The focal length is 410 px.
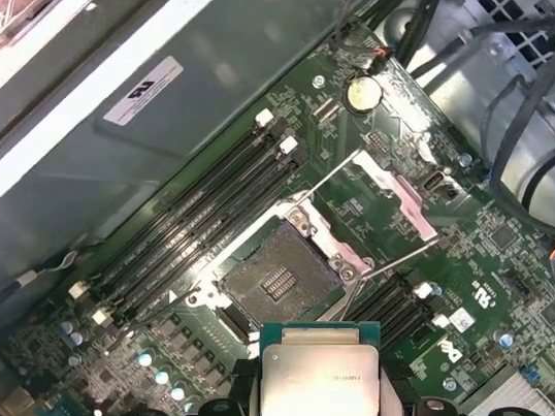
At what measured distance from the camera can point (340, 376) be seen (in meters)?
0.140

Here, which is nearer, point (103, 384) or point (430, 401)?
point (430, 401)

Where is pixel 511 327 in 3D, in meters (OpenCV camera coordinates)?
(0.150, 0.077, 0.251)

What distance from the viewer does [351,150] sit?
9.89 inches

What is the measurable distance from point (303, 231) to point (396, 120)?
0.089 metres

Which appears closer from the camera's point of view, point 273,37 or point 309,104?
point 273,37

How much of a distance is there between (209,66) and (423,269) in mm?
175

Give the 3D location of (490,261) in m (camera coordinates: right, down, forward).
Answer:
(0.135, 0.034, 0.250)

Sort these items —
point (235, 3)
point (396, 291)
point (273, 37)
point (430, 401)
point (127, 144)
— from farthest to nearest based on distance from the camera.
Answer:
point (396, 291) > point (273, 37) > point (127, 144) > point (235, 3) > point (430, 401)

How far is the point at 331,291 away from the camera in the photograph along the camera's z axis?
9.88 inches

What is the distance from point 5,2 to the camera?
0.281 m

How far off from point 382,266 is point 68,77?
20.1 cm

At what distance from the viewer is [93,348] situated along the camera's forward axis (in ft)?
0.859

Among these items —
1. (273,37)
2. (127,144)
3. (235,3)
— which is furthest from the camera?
(273,37)

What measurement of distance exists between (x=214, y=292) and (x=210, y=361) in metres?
0.044

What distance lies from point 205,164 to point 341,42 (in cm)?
11.1

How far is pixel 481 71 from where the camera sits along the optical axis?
0.260 m

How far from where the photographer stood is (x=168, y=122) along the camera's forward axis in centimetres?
18.3

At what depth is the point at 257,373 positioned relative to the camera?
0.138 m

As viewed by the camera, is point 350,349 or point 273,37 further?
point 273,37

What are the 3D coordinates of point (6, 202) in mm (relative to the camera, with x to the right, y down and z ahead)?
(-91, -2, 140)

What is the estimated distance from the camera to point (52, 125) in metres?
0.105

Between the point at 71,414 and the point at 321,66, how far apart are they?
26.9cm
